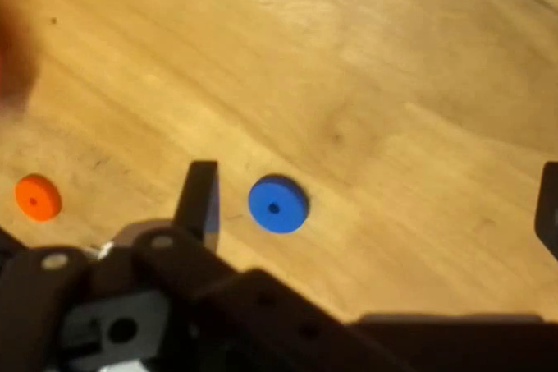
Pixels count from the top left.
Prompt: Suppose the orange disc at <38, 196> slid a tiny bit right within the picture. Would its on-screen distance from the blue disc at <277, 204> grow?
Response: no

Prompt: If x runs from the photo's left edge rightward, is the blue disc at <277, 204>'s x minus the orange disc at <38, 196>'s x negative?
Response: no

